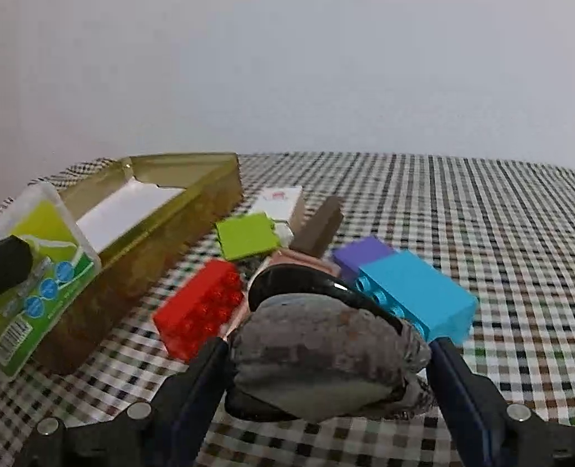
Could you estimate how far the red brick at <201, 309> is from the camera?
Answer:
About 18.5 cm.
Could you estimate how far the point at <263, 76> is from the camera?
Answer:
About 49.8 cm.
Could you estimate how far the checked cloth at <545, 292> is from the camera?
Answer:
About 19.2 cm.
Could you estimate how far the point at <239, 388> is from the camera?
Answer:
About 7.4 cm.
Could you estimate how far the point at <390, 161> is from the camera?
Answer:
About 46.1 cm.
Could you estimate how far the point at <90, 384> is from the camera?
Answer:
About 16.7 cm.
